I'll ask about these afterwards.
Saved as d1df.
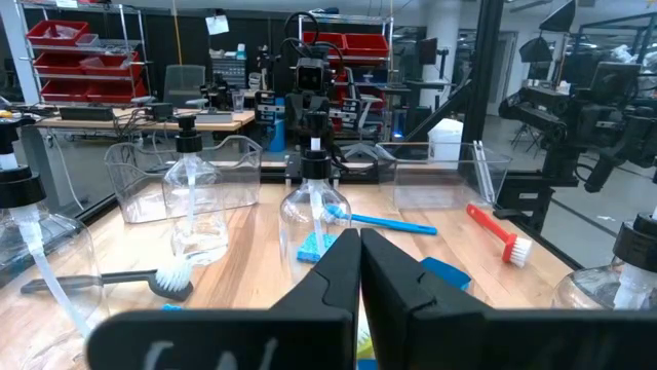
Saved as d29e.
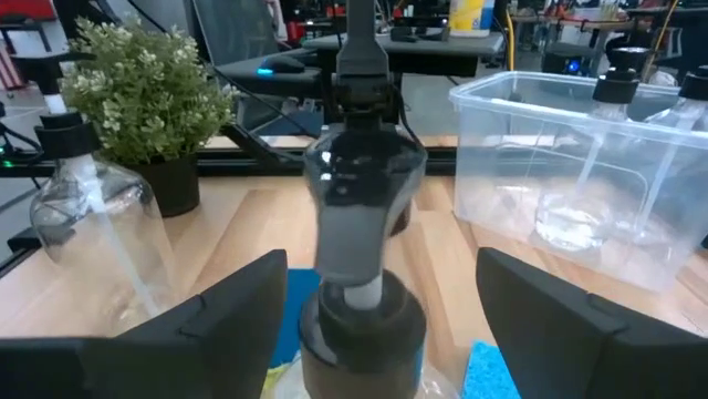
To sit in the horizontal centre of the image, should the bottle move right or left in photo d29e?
Right.
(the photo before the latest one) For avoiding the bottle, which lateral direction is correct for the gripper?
Right.
